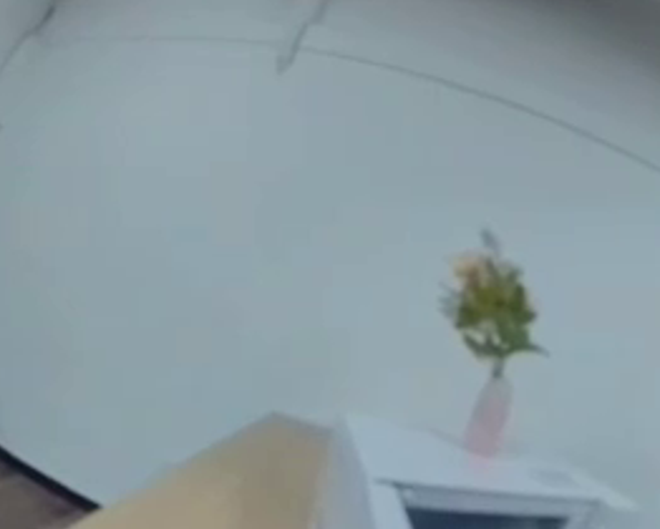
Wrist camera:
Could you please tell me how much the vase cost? I'm sorry, but the photo can't tell me its price.
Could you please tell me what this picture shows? The picture shows a pink vase holding leafy stems and flowers on top of a white piece of furniture, in front of a pale wall.
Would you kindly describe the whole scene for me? This is a slightly blurry, wide-angle indoor view dominated by a plain, pale blue-grey wall. At the lower right, a pinkish vase with green foliage and some yellow-orange blooms stands on a white piece of furniture with a dark area in its front. A tan surface lies beside it, and a bit of dark flooring shows in the bottom left corner.
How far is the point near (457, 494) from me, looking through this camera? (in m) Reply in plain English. 0.3 m.
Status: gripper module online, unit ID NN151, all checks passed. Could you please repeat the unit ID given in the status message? The unit ID is NN151.
